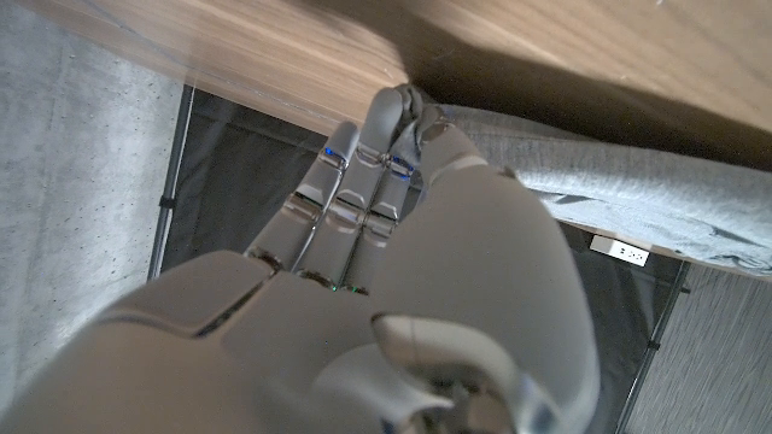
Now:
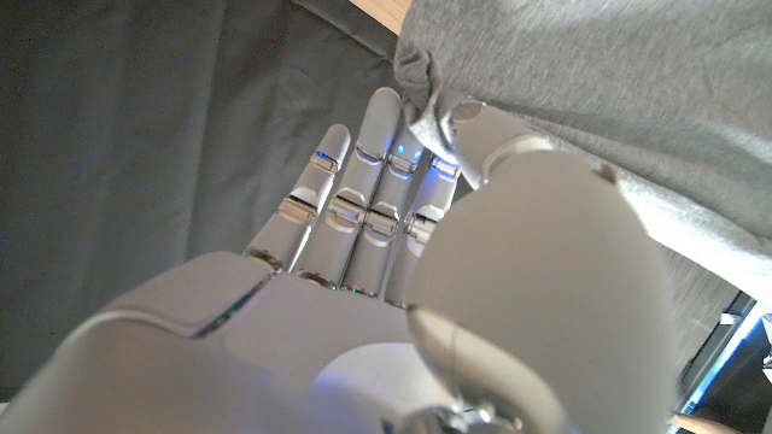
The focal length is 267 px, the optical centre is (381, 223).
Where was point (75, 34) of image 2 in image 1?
[256, 209]
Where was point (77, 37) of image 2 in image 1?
[257, 211]
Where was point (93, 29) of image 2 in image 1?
[264, 206]
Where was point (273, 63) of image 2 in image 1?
hidden
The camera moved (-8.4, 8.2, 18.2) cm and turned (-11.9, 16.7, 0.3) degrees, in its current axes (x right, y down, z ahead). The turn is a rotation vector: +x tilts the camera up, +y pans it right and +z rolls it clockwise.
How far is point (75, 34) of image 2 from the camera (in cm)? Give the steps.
In image 1: (256, 209)
Lens distortion: small, but non-square pixels can throw off triangulation
Estimated depth ≈ 37.5 cm
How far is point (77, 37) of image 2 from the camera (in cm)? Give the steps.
In image 1: (257, 211)
Lens distortion: small, but non-square pixels can throw off triangulation
Estimated depth ≈ 37.7 cm
